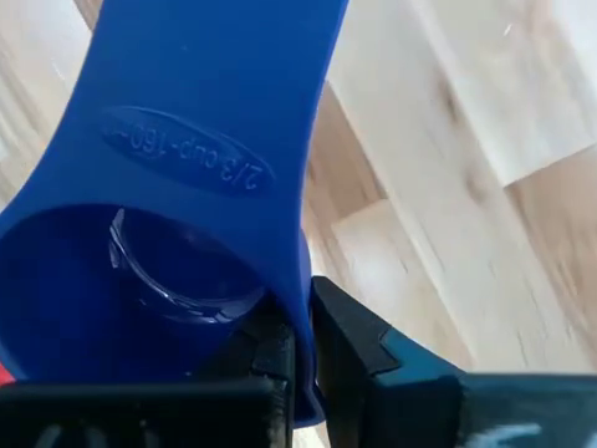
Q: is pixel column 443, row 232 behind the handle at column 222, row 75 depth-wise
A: yes
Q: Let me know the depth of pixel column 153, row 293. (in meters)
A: about 0.121 meters
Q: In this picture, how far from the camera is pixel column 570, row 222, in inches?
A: about 7.0 inches
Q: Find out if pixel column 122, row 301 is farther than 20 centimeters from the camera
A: no
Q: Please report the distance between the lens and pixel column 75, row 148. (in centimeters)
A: about 7.7 centimeters
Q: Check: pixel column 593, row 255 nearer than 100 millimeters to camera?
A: no
